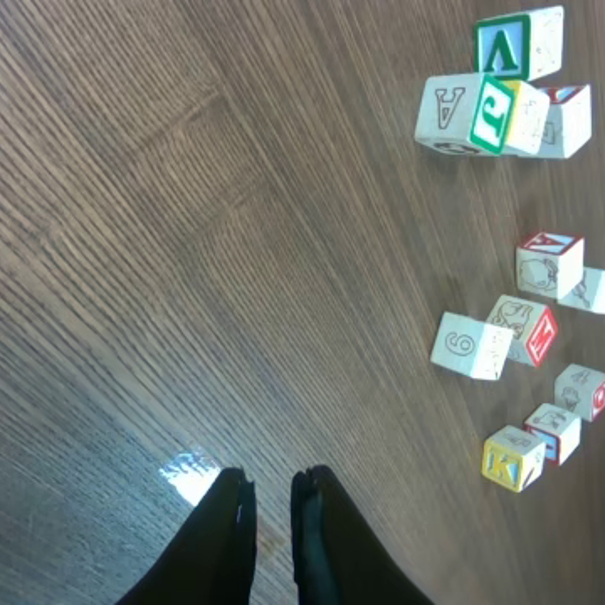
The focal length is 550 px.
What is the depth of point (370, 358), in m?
0.278
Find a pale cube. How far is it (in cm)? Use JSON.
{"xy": [511, 464], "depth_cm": 37.0}
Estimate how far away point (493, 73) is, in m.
0.266
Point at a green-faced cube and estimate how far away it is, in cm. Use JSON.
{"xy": [520, 39], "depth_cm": 25.3}
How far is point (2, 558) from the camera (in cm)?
18.0
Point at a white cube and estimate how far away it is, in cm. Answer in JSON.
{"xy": [471, 347], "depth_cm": 29.3}
